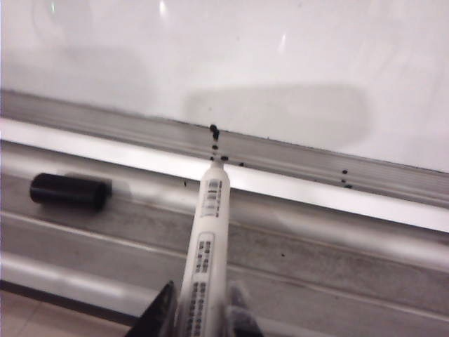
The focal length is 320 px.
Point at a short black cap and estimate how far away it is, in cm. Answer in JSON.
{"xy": [69, 192], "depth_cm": 15.6}
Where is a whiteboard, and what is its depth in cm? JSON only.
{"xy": [280, 57], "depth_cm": 12.4}
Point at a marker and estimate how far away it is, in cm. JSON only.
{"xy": [209, 239], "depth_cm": 12.1}
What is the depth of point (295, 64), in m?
0.12
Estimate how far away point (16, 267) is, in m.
0.13
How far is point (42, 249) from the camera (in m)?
0.14
